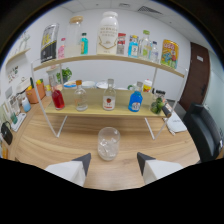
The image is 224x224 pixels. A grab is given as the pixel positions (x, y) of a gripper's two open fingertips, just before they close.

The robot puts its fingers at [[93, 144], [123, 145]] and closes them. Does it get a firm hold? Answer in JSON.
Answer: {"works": true}

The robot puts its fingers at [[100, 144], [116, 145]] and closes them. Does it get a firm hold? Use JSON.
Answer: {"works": false, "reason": "too_narrow"}

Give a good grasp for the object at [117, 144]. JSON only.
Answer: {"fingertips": [[95, 139], [122, 141]]}

